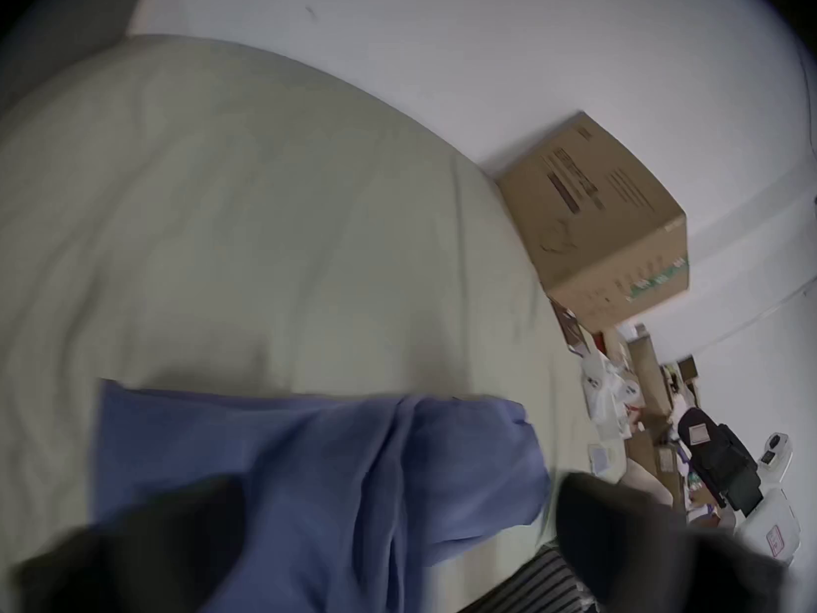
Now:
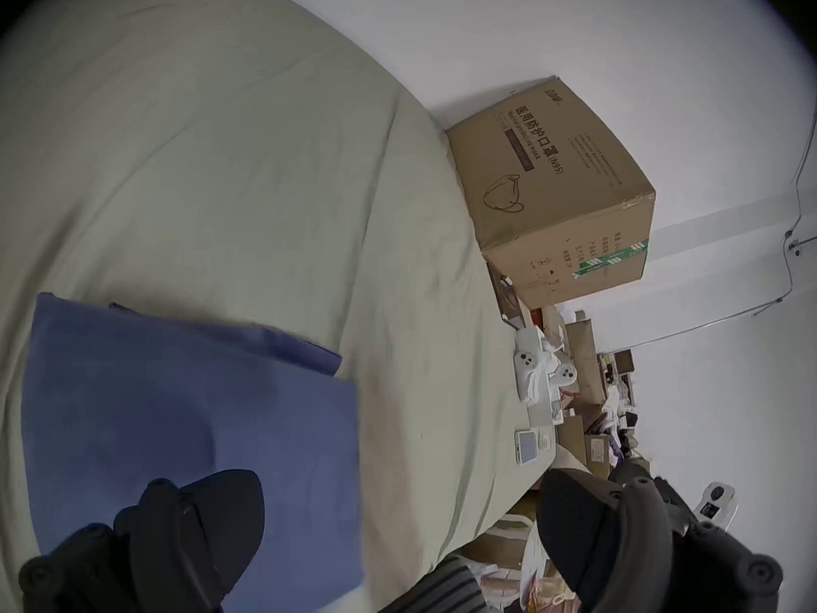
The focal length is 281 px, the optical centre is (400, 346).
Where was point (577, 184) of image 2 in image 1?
[618, 218]
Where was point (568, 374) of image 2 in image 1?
[631, 390]
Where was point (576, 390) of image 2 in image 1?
[642, 405]
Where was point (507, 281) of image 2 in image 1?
[569, 313]
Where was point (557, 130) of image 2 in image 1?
[593, 166]
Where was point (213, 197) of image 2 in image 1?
[375, 297]
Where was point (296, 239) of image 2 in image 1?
[431, 321]
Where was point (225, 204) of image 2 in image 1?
[384, 302]
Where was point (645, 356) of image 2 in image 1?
[706, 360]
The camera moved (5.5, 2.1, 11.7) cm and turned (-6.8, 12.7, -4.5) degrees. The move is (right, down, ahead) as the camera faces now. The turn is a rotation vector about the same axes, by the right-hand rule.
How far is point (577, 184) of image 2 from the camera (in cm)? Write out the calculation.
In image 1: (618, 218)
Lens distortion: too large to triangulate
Depth ~ 54.0 cm
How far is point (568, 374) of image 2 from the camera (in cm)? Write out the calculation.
In image 1: (631, 390)
Lens distortion: too large to triangulate
Depth ~ 76.2 cm
